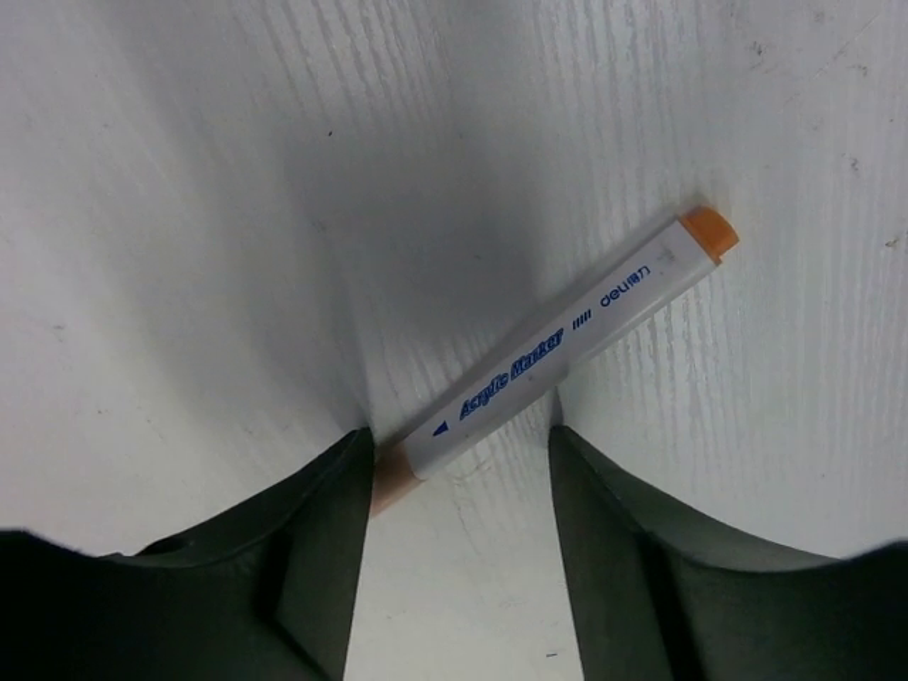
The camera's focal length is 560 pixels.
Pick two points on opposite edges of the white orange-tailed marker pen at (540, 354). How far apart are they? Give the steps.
Actual size ≈ 1.2 cm
Edges: (528, 338), (559, 380)
Size in pixels = √((559 − 528)² + (380 − 338)²) = 52 px
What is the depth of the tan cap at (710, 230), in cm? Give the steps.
Actual size ≈ 1.0 cm
Edges: (693, 210), (727, 249)
Size in pixels = √((727 − 693)² + (249 − 210)²) = 52 px
Depth = focal length × actual size ÷ size in pixels = 560 × 1.0 ÷ 52 = 10.8 cm
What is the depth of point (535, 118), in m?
0.105
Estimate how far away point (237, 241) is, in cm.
11.7
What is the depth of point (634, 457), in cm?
14.9
